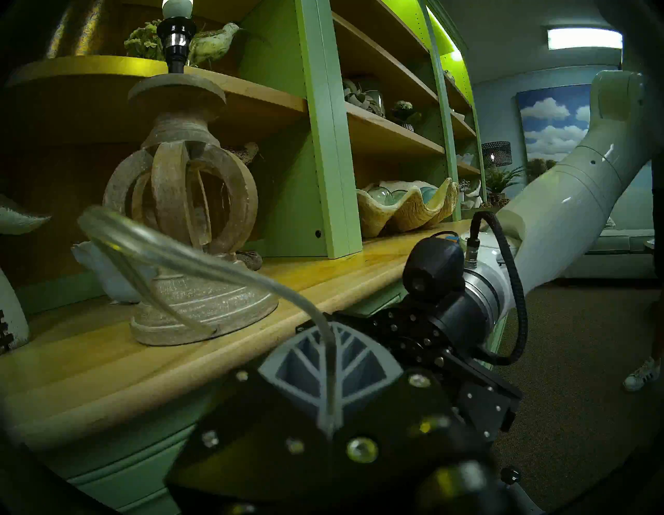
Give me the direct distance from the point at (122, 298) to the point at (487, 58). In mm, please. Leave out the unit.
3594
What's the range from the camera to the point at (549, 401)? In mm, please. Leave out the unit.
889
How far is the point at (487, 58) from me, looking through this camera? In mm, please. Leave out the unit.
2272
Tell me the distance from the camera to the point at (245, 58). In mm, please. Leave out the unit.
552
